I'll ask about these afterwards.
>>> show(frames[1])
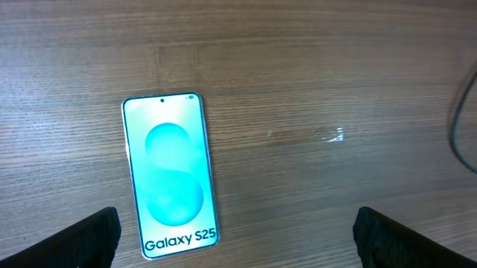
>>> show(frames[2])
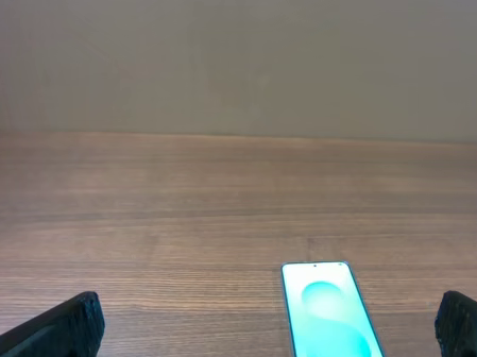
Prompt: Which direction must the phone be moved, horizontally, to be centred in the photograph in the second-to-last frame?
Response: right

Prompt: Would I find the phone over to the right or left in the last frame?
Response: right

